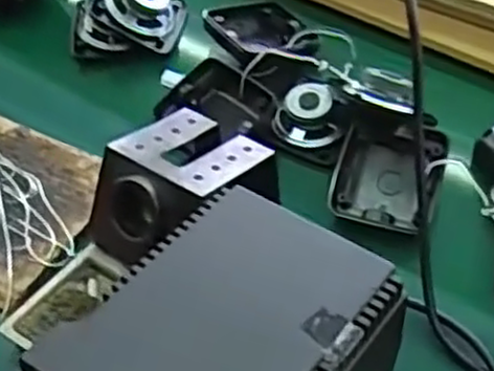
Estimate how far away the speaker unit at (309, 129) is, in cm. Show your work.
Edge pixels: (324, 82), (297, 157)
Real span ≈ 5.5 cm
Span in the image = √((324 − 297)² + (157 − 82)²) = 80 px
Focal length ≈ 760 px
Distance from the camera = focal length × real span ÷ span in the image = 760 × 5.5 ÷ 80 = 52.2 cm
